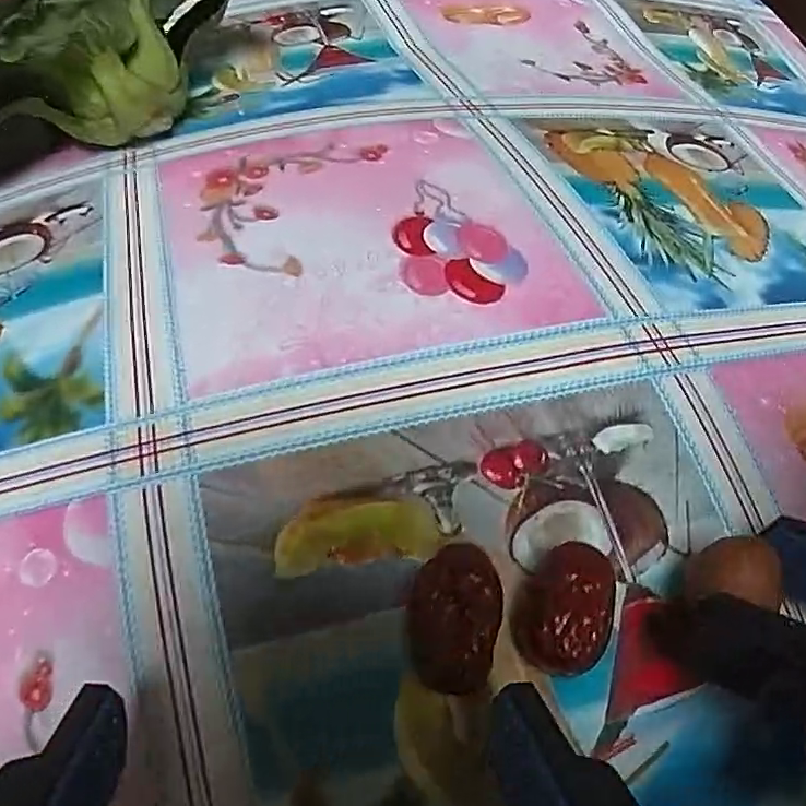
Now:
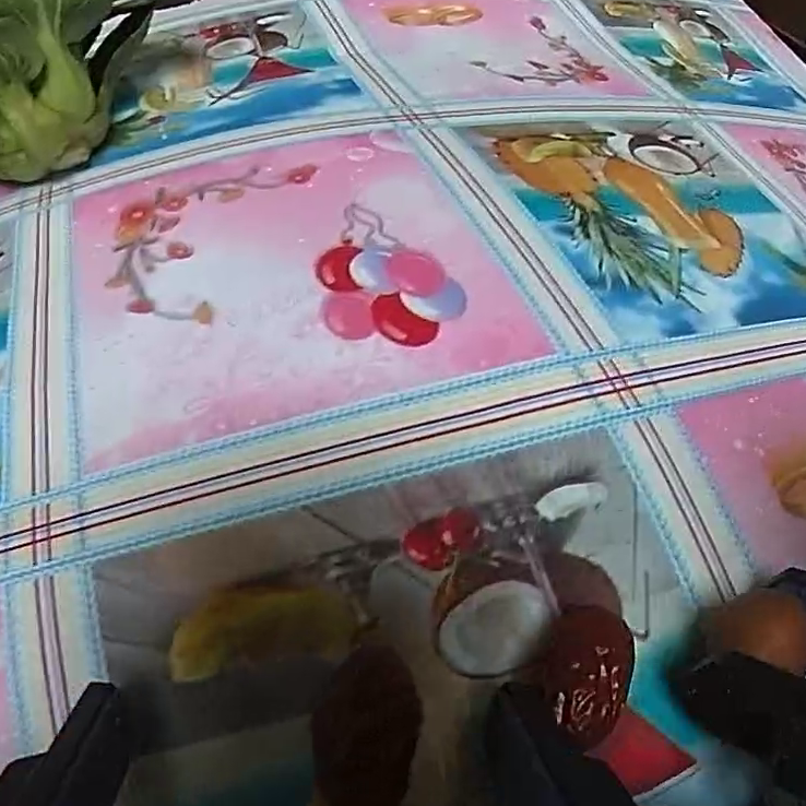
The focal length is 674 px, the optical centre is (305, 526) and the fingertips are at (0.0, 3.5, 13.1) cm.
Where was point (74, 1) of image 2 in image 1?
out of view
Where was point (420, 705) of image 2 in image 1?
[498, 601]
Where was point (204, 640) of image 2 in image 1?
[304, 542]
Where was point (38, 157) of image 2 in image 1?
[125, 123]
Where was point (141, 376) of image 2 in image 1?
[236, 318]
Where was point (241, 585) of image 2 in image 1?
[337, 496]
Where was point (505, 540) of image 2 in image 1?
[567, 467]
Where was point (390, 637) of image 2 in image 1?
[471, 542]
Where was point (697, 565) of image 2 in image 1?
[730, 499]
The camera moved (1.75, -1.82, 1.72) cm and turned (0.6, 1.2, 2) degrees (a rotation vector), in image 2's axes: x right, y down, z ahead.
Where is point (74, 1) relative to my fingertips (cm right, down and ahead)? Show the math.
In image 1: out of view, so can't triangulate
Depth ≈ 18.6 cm
Right of the camera ≈ -8.7 cm
Down from the camera ≈ -19.9 cm
Offset = (right, down, depth) - fingertips = (-8.7, -19.9, 18.6) - (0.0, 3.5, 13.1) = (-8.7, -23.4, 5.5) cm
Between the fingers? no
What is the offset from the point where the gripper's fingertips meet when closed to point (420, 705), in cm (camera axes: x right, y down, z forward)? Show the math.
In image 1: (498, 601)
Lens distortion: small
With the camera's turn undone = (498, 601) rotated by (-0.6, -1.2, -2) degrees = (486, 601)
Shift in y = 601 - 705 = -104 px
Pixels from centre = 601 - 526 = 75 px
Depth = (focal length · move down - pixels from centre · move ahead) / shift = (674 · (-1.82) - 75 · 1.72) / (-104) = (-1226.68 - 129) / (-104) = -1355.68 / (-104) = 13.0 cm
Right of the camera = (x - centre x) · depth / focal length = (420 - 305) · 13.0 / 674 = 2.2 cm
Down from the camera = (y - centre y) · depth / focal length = (705 - 526) · 13.0 / 674 = 3.5 cm
Offset = (right, down, depth) - fingertips = (2.2, 3.5, 13.0) - (0.0, 3.5, 13.1) = (2.2, 0.0, -0.1) cm
Between the fingers? maybe
